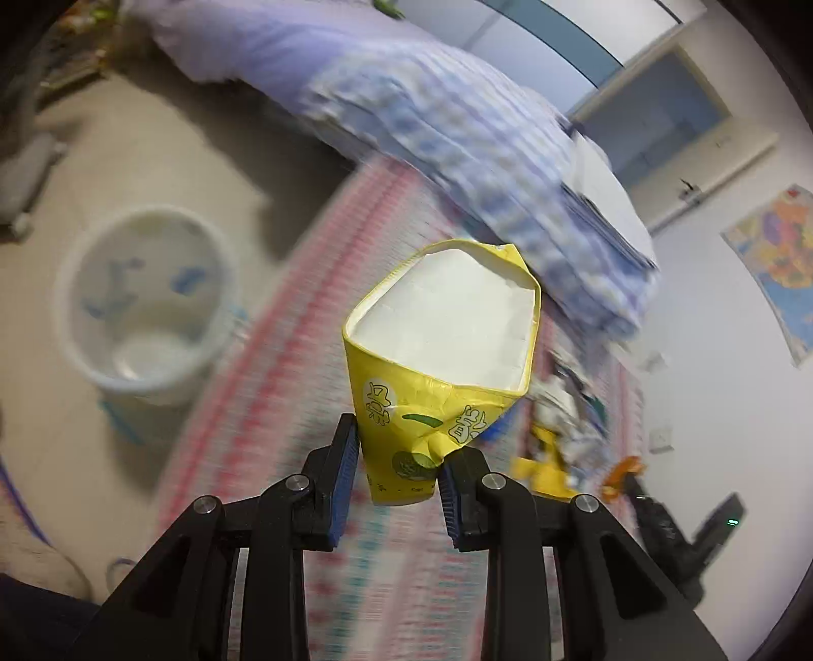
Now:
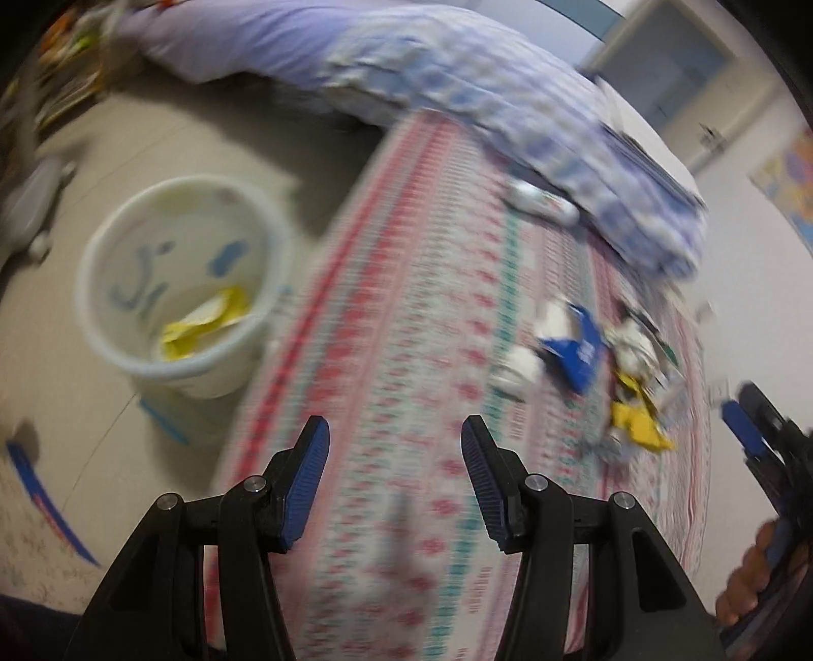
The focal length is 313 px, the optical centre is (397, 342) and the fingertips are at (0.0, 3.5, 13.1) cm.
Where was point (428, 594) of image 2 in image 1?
[330, 599]
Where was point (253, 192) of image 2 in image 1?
[216, 227]
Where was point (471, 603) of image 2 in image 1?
[370, 613]
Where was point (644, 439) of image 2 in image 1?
[548, 492]
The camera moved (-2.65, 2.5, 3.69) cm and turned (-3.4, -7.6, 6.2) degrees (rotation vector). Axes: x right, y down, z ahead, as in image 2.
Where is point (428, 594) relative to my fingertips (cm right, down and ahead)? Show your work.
Match in image 1: (330, 599)
Lens distortion: too large to triangulate
Depth ≈ 15.9 cm
Right of the camera ≈ 2.1 cm
Down from the camera ≈ 17.0 cm
From the fingertips = (right, down, depth) - fingertips = (2.1, 17.0, 15.9) - (0.0, 3.5, 13.1) = (2.1, 13.5, 2.8) cm
Between the fingers? no
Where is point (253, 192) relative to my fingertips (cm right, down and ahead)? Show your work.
Match in image 1: (216, 227)
Lens distortion: too large to triangulate
Depth ≈ 23.4 cm
Right of the camera ≈ -12.8 cm
Down from the camera ≈ -13.3 cm
From the fingertips = (right, down, depth) - fingertips = (-12.8, -13.3, 23.4) - (0.0, 3.5, 13.1) = (-12.8, -16.8, 10.3) cm
Between the fingers? no
